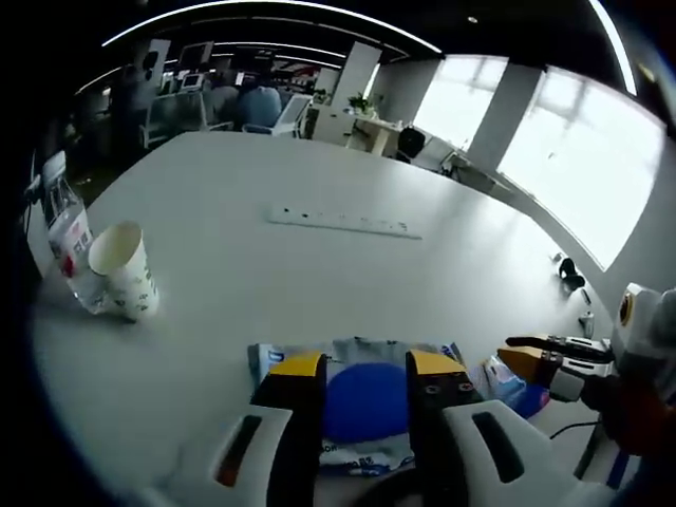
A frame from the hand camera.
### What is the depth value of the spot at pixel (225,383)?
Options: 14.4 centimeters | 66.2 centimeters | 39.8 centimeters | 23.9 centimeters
14.4 centimeters

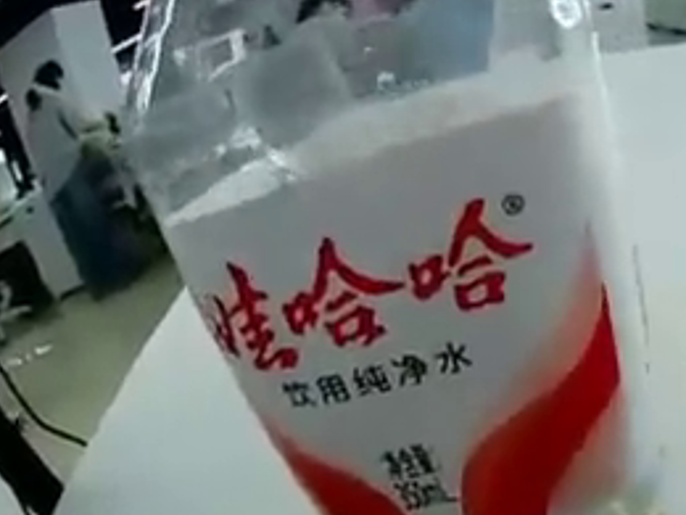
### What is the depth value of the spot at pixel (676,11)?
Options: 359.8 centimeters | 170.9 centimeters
359.8 centimeters

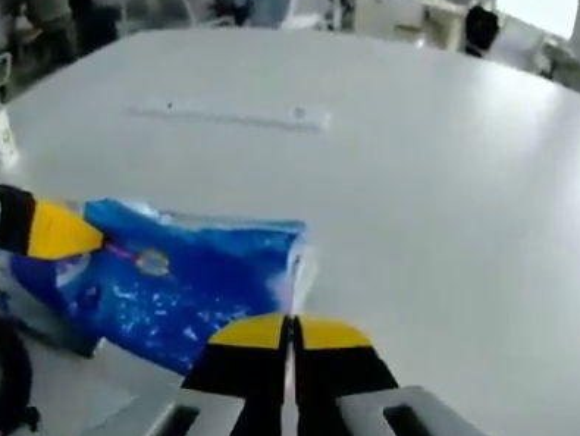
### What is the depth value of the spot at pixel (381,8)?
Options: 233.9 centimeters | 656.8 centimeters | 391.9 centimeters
233.9 centimeters

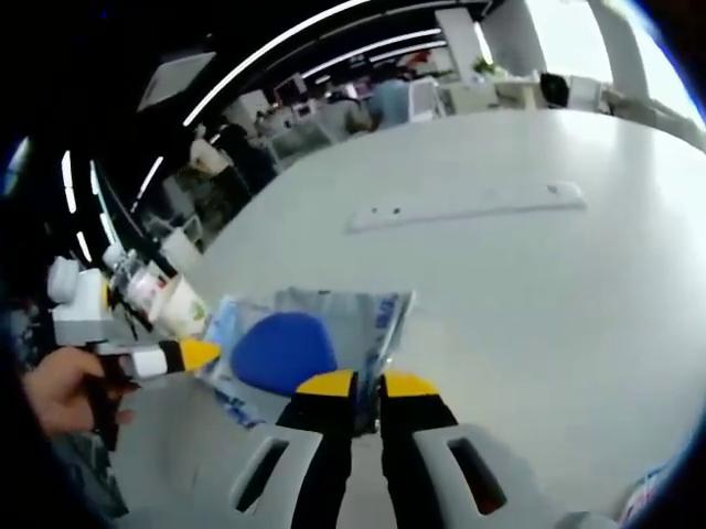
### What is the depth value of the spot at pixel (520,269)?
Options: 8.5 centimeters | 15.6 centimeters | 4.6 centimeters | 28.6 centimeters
15.6 centimeters

